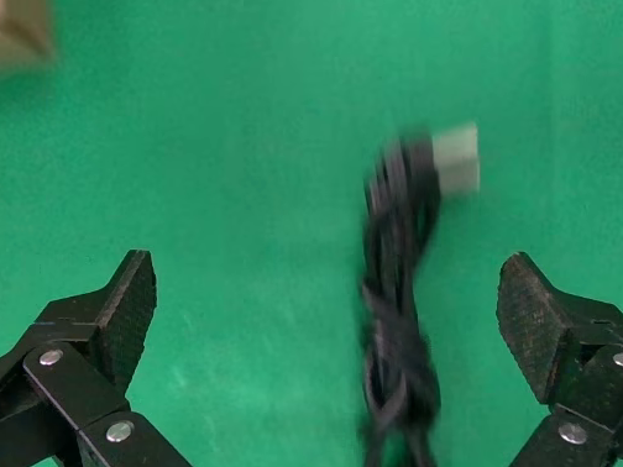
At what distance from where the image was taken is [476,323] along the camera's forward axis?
286 mm

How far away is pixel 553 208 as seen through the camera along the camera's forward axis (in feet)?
0.933

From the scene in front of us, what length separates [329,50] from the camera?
0.287 meters

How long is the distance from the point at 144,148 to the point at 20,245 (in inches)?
3.47

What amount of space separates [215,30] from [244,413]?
0.685ft

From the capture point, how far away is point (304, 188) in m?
0.289

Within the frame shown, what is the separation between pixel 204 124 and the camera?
0.291 meters

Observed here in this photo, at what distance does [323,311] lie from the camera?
0.949 feet

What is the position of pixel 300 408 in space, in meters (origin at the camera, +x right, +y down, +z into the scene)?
(-0.006, 0.095, 0.290)

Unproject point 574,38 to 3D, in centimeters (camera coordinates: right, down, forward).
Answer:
(13.6, -10.1, 28.3)

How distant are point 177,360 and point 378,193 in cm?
14.2

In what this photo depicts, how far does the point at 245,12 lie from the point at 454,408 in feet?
0.787

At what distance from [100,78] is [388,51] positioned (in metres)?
0.157

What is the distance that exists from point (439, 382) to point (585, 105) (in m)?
0.164

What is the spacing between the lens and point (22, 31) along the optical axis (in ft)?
0.891

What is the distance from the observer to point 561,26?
283mm

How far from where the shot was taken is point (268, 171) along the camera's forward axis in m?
0.289

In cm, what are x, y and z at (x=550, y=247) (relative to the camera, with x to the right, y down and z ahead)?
(12.5, 0.8, 28.5)
